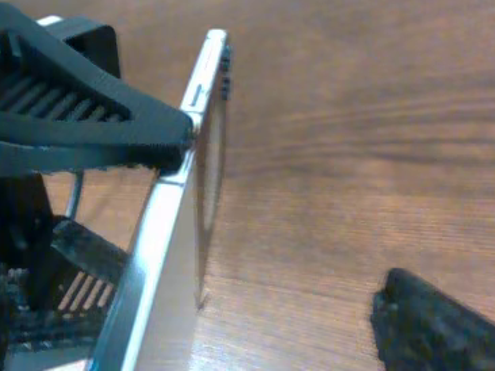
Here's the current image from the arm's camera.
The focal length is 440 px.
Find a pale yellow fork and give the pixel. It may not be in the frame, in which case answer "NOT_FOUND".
NOT_FOUND
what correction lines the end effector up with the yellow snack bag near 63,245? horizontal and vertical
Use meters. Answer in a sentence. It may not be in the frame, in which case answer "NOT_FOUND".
NOT_FOUND
Point to the phone, then give the depth in meters. It may not be in the frame, in which case answer "NOT_FOUND".
171,221, 0.092 m
